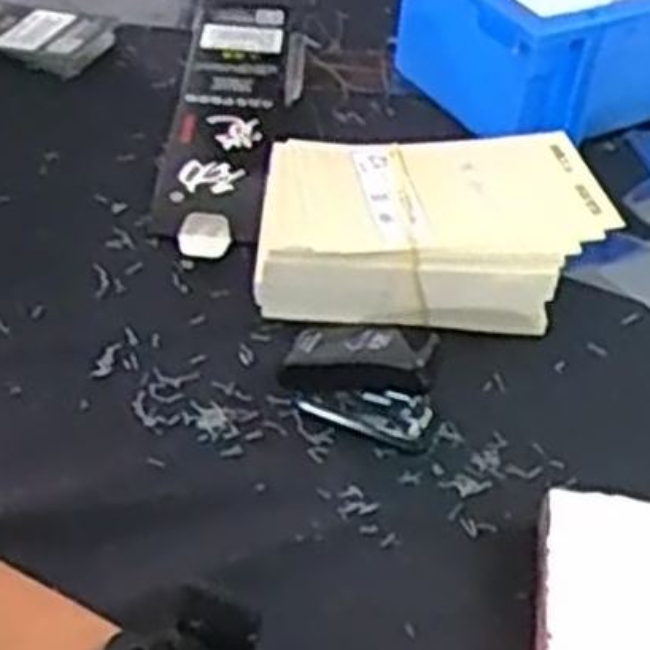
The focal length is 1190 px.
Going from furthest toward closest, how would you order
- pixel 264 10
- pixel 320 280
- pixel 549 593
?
1. pixel 264 10
2. pixel 320 280
3. pixel 549 593

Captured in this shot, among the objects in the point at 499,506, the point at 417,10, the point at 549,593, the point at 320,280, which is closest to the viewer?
the point at 549,593

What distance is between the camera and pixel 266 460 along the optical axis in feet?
1.334

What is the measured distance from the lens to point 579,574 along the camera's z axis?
360mm

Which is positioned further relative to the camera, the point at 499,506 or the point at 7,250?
the point at 7,250

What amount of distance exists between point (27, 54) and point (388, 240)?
247 mm

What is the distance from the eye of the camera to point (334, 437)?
1.364 ft

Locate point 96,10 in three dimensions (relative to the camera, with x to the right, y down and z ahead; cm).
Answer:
(-12.1, -16.6, 61.8)

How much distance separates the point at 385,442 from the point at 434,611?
6.7cm

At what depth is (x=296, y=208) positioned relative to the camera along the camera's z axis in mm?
456

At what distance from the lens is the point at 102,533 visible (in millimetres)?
373

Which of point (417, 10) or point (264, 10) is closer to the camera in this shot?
point (417, 10)

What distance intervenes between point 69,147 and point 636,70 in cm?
26.4

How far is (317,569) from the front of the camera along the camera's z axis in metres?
0.371

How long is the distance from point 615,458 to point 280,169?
6.82 inches

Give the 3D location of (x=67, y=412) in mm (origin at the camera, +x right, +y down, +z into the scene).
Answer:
(-89, 30, 416)

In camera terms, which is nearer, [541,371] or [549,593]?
[549,593]

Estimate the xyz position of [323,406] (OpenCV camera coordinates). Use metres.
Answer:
(-0.001, 0.028, 0.416)

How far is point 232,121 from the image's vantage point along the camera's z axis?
54.8 centimetres

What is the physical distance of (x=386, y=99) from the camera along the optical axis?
0.595 meters

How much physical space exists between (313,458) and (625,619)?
114 mm

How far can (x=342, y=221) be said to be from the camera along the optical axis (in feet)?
1.476

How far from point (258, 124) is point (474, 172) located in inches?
4.88
